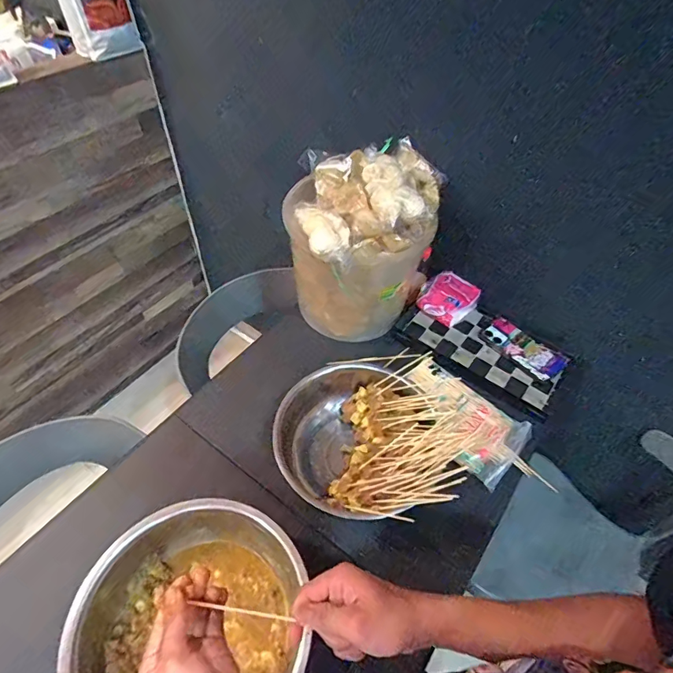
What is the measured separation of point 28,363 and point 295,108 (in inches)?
42.78

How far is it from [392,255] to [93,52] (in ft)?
3.12

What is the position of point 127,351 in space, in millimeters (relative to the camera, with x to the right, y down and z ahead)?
(-749, 55, 1597)

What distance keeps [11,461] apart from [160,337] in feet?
2.83

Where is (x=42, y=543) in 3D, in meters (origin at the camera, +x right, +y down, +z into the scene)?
(-0.560, 0.395, 0.849)

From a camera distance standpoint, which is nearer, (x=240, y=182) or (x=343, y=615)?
(x=343, y=615)

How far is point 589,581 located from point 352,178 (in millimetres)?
1062

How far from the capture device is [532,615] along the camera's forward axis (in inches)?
15.78

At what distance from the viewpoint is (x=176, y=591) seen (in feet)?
1.25

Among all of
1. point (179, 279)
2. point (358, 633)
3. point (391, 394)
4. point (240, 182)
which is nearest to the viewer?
point (358, 633)

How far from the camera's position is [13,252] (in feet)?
3.95

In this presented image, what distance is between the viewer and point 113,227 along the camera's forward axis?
1377mm

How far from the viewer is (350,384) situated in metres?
0.87

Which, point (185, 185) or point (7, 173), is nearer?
point (7, 173)

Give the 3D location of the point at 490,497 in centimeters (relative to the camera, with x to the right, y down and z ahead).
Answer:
(26.8, 28.0, 77.4)

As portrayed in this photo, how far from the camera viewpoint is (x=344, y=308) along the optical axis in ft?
3.00

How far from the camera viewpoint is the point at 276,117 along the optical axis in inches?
43.27

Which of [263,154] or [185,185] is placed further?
[185,185]

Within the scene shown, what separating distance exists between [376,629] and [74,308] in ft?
4.55

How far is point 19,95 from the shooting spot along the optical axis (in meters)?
1.03

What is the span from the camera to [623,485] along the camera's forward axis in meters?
1.03

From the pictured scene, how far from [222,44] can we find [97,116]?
390mm

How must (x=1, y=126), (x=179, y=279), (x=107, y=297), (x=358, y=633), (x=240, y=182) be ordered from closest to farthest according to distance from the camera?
(x=358, y=633) → (x=1, y=126) → (x=240, y=182) → (x=107, y=297) → (x=179, y=279)
